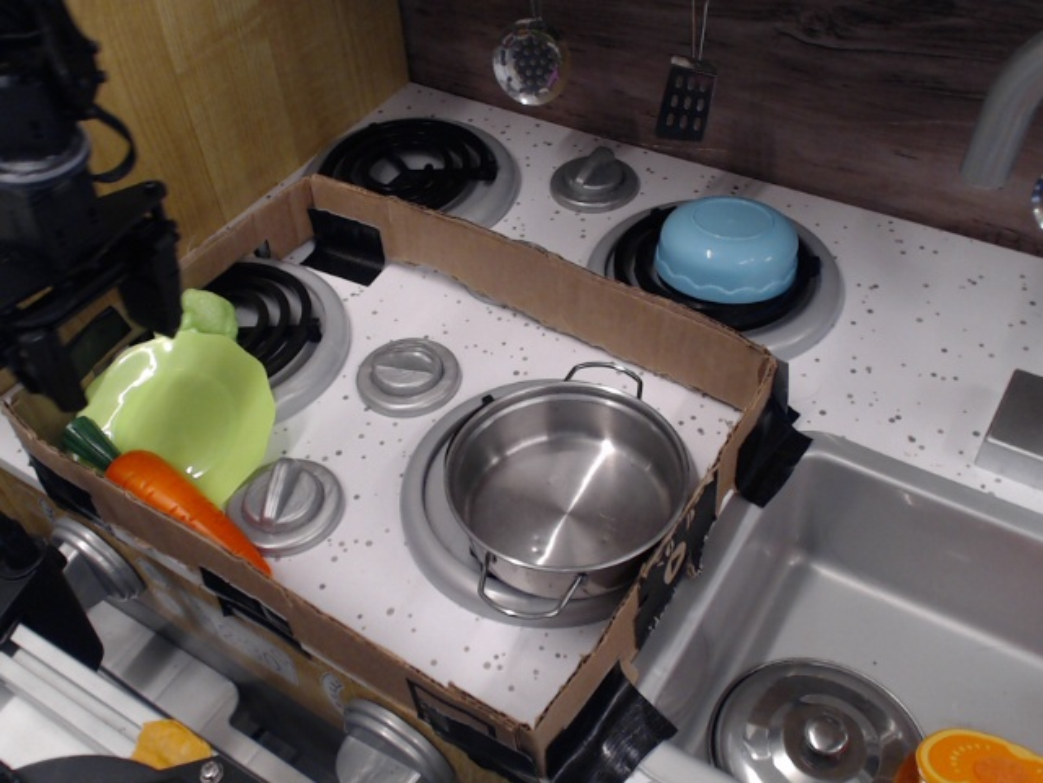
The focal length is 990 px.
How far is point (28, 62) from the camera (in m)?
0.335
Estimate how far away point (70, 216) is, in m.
0.374
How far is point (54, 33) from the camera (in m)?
0.324
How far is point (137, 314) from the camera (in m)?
0.454
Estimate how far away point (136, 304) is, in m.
0.449
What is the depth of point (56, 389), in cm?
39.9
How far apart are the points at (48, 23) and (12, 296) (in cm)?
10.5
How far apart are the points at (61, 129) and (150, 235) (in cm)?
7.6
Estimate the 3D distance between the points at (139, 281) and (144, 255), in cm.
2.4
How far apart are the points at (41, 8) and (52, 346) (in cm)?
13.1
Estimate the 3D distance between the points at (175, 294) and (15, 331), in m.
0.077
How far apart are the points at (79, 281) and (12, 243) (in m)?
0.029
